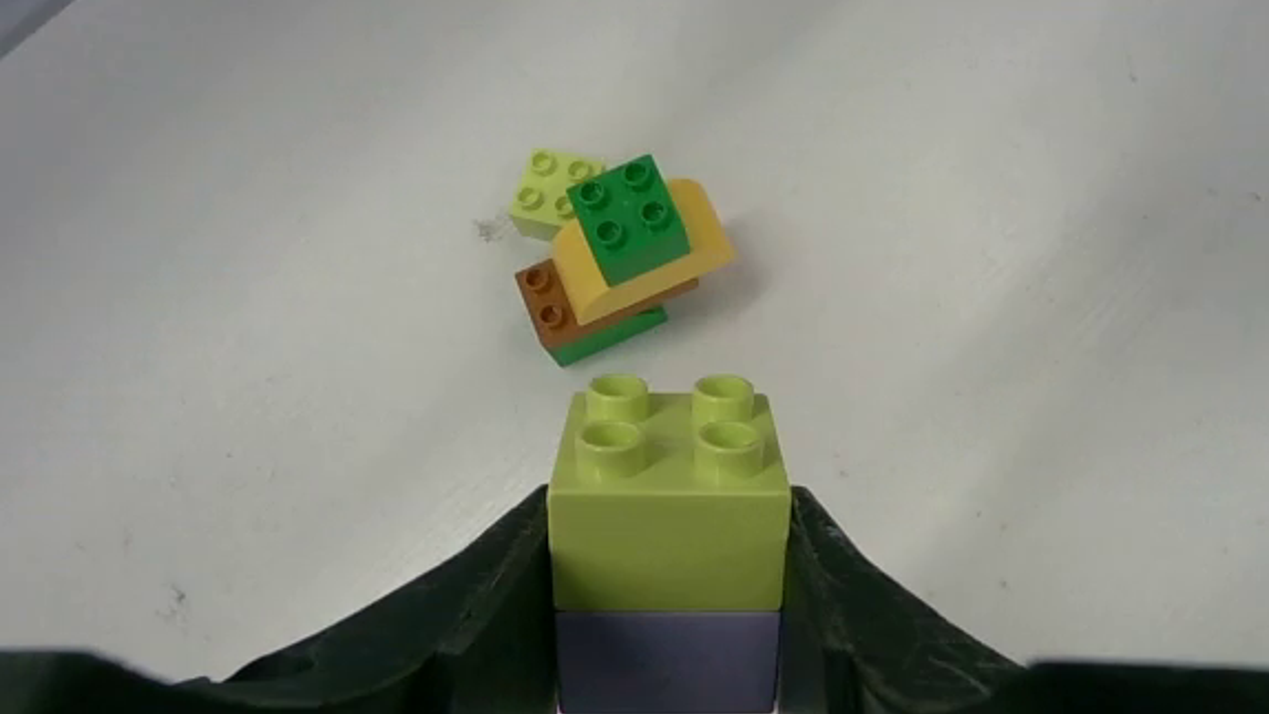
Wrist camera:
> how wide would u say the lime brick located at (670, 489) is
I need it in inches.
roughly 1.2 in
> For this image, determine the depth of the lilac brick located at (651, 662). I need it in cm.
Its depth is about 12.0 cm.
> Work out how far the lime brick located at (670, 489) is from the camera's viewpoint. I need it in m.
That's 0.109 m.
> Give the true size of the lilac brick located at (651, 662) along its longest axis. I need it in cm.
I'd guess 3.0 cm.
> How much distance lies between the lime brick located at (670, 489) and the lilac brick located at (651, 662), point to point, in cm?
Just about 2.7 cm.
